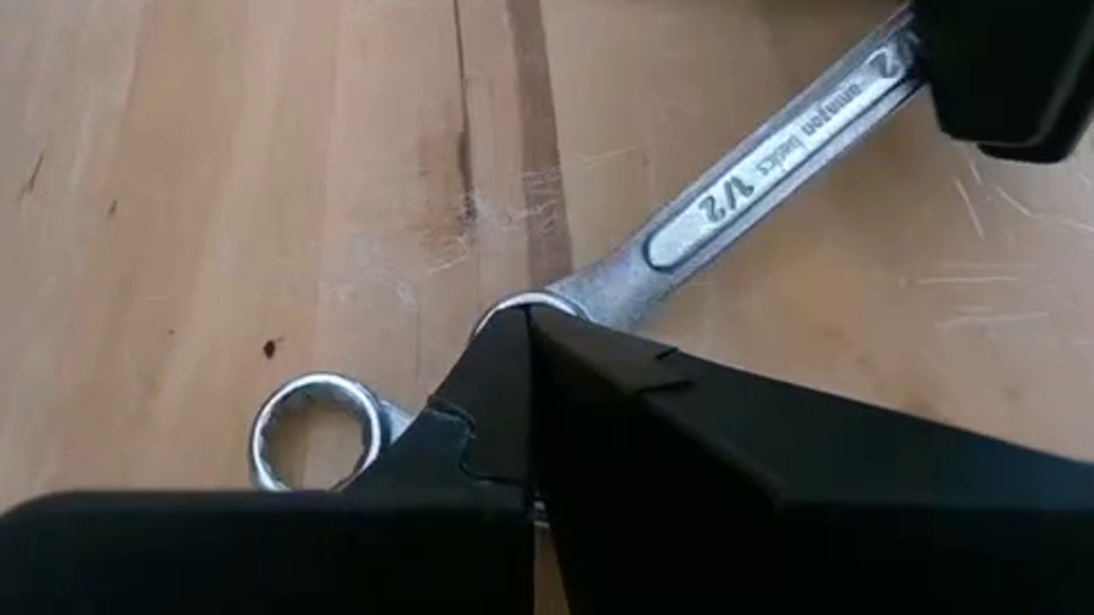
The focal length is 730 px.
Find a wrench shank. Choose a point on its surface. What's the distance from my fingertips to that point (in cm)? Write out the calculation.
Where the fingertips would meet: at (540, 346), depth ≈ 11.0 cm
Wrench shank: at (866, 86), depth ≈ 10.2 cm
Ahead = object depth - fingertip depth = 10.2 - 11.0 = -0.8 cm
Right of the fingertips ≈ 4.5 cm
Down from the fingertips ≈ -3.8 cm
Straight-line distance = √(ahead² + right² + down²) = √((-0.8)² + 4.5² + (-3.8)²) = 5.9 cm
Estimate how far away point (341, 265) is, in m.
0.11
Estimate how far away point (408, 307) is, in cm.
10.9
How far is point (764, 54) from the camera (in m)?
0.13
